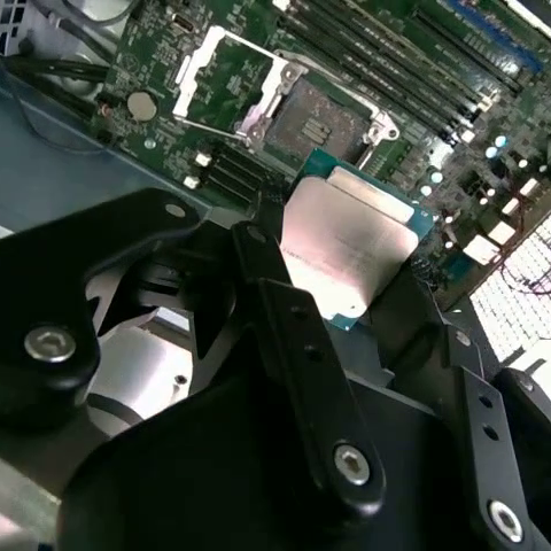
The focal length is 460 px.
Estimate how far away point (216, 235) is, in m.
0.112
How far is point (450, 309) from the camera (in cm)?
36.5
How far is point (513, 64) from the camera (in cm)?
29.7
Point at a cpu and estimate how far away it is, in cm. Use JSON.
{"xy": [349, 235], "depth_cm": 14.0}
